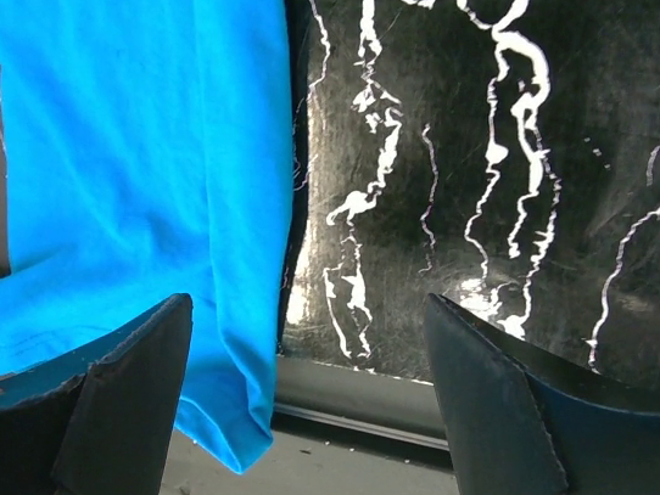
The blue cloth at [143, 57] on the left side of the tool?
yes
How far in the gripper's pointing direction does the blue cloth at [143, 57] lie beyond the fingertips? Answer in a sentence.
Along where the gripper points, the separation between its tips and the blue cloth at [143, 57] is 10.8 centimetres.
